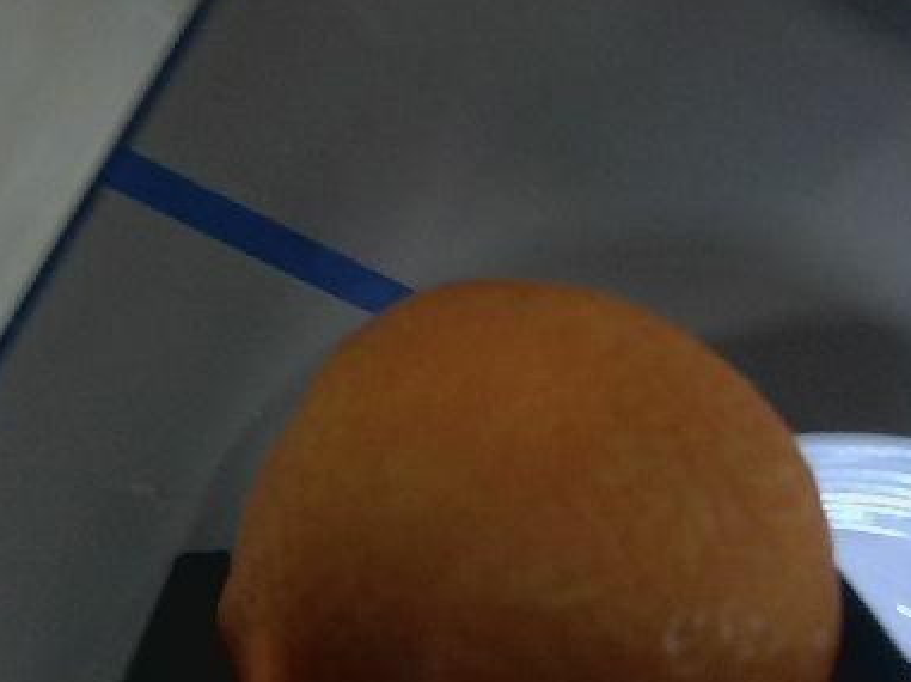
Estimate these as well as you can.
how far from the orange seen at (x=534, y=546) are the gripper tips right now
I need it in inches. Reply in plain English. The orange seen at (x=534, y=546) lies roughly 1.8 in from the fingertips.
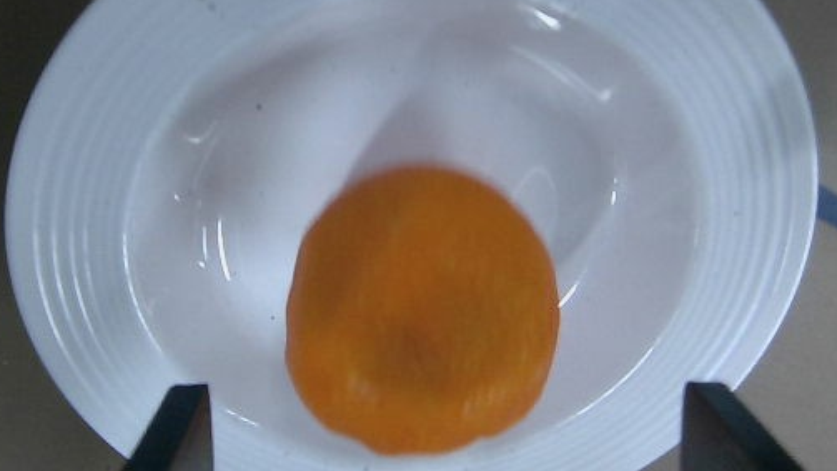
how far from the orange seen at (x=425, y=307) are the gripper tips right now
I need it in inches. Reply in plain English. The orange seen at (x=425, y=307) lies roughly 1.6 in from the fingertips.
